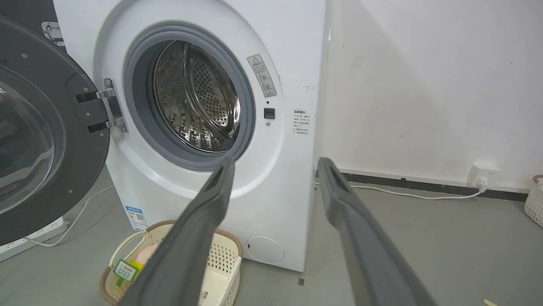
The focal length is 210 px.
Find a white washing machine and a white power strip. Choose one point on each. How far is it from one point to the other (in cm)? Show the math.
White washing machine: pixel (202, 68), depth ~ 80.5 cm
White power strip: pixel (57, 228), depth ~ 75.4 cm
Difference in the image plane ~ 82.3 cm
Depth difference = 80.5 - 75.4 = 5.1 cm
Total distance = sqrt(difference in the image plane**2 + depth difference**2) = sqrt(82.3**2 + 5.1**2) = 82.5 cm
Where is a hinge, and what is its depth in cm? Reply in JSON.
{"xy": [51, 28], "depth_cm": 83.4}
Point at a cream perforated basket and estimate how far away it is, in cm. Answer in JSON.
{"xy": [157, 230], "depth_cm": 59.1}
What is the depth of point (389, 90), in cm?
78.9
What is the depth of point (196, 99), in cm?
86.5
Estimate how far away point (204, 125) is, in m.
0.880
